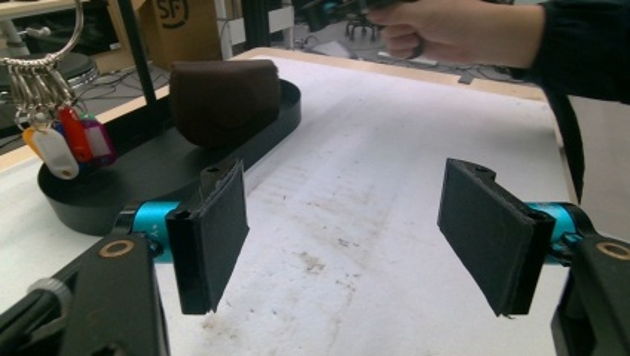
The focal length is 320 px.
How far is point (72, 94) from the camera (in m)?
0.26
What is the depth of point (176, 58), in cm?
236.4
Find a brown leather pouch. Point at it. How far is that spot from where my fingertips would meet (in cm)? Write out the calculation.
Where the fingertips would meet: at (342, 199), depth ~ 11.4 cm
Brown leather pouch: at (223, 95), depth ~ 31.6 cm
Ahead = object depth - fingertip depth = 31.6 - 11.4 = 20.2 cm
Right of the fingertips ~ -9.9 cm
Down from the fingertips ~ -8.8 cm
Straight-line distance = sqrt(ahead**2 + right**2 + down**2) = sqrt(20.2**2 + (-9.9)**2 + (-8.8)**2) = 24.2 cm
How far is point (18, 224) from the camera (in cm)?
25.8
